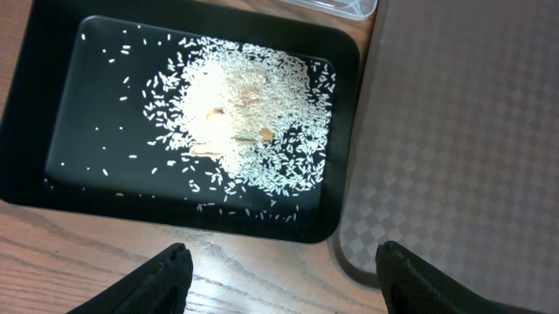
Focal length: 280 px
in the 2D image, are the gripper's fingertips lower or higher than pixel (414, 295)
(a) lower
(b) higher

(b)

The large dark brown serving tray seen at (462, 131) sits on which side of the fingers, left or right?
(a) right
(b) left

(a)

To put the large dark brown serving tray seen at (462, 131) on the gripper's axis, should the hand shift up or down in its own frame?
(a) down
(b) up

(a)

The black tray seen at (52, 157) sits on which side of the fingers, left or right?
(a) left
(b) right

(a)

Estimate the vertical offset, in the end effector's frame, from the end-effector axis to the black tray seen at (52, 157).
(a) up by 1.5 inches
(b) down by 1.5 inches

(b)

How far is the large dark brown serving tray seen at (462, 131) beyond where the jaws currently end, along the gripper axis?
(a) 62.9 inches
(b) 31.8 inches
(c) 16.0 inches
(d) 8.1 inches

(d)

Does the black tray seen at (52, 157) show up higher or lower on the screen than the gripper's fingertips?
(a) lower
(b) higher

(b)

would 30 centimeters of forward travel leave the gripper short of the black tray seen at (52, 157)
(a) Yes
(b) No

(b)

